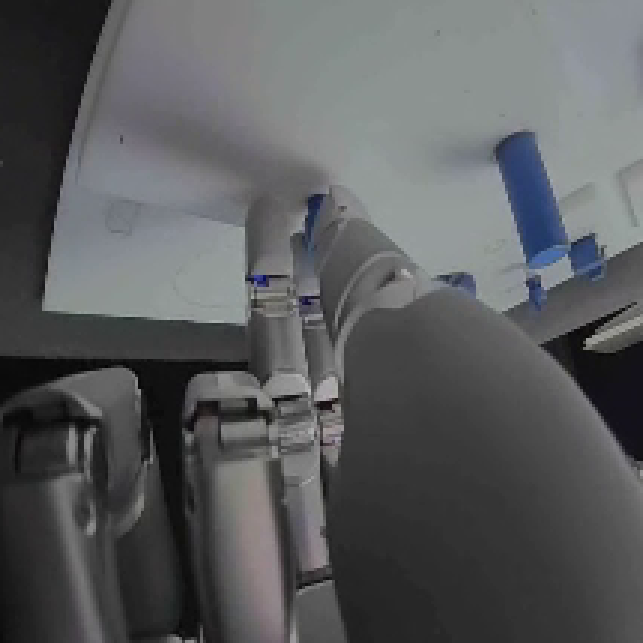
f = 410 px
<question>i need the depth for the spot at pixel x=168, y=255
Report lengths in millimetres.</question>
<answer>170 millimetres.</answer>
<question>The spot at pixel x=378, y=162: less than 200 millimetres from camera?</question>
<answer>Yes.</answer>
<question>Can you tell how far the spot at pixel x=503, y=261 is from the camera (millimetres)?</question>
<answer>256 millimetres.</answer>
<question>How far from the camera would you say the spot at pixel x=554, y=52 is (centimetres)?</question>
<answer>10.4 centimetres.</answer>
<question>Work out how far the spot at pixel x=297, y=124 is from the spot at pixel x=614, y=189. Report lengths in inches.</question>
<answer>7.5 inches.</answer>
